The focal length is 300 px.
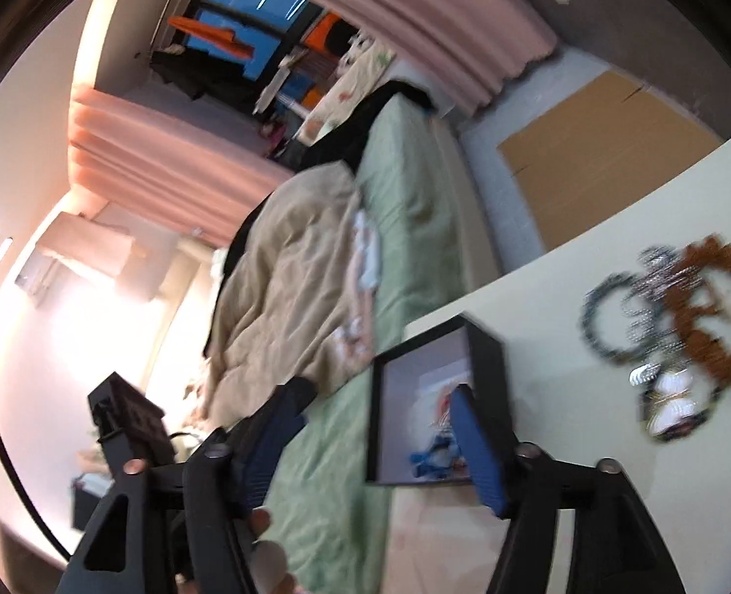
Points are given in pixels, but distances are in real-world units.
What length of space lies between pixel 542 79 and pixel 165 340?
2738mm

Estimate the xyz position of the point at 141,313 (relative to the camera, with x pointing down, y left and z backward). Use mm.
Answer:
(98, 1646, -1785)

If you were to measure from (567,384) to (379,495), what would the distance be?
0.212 meters

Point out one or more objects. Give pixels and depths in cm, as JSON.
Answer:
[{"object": "black box", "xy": [486, 363], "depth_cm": 18.6}]

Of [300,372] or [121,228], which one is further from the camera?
[121,228]

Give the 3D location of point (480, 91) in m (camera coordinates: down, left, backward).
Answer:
(-0.986, -0.538, -1.126)

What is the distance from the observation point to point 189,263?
2176 millimetres

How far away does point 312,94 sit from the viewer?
159.1 centimetres

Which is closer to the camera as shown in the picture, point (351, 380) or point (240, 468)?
point (240, 468)

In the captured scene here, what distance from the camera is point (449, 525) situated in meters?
0.179

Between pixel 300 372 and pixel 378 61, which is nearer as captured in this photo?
pixel 300 372

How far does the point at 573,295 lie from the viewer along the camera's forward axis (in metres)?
0.188

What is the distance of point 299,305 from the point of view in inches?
19.71

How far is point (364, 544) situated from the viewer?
0.236 m

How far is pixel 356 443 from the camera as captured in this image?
326 millimetres

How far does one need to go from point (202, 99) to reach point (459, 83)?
221.9 centimetres

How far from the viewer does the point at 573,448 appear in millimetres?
140

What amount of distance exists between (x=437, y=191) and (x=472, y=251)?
0.174 meters
